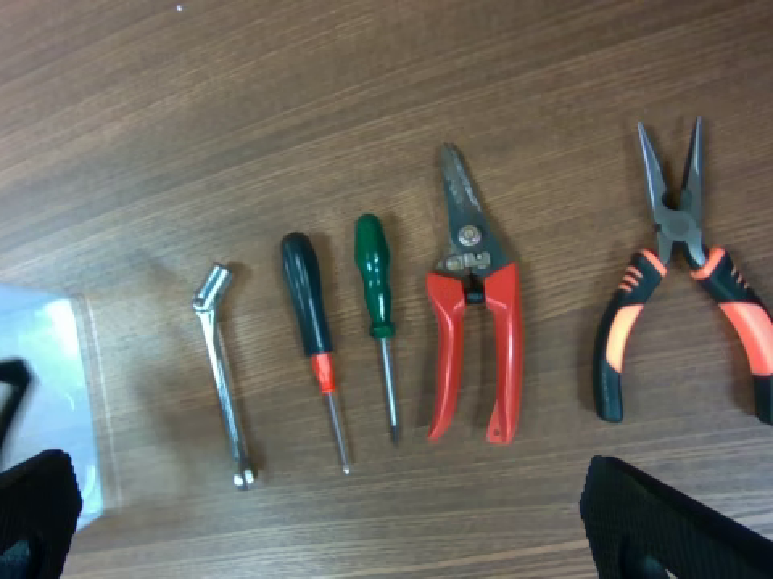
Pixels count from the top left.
Q1. Quick one: tapping the small metal wrench @ (214, 287) to move it nearer the red pliers @ (472, 279). right or left side, as seen in the image?
A1. left

Q2. If the image is cropped to the columns between its left edge and the small metal wrench @ (214, 287)'s center, is the red pliers @ (472, 279)'s center inside the crop?
A2. no

Q3. If arms enter from the left and right edges of the photo and the nearer arm always does the grasp, should the right arm take the container @ (7, 316)?
A3. no

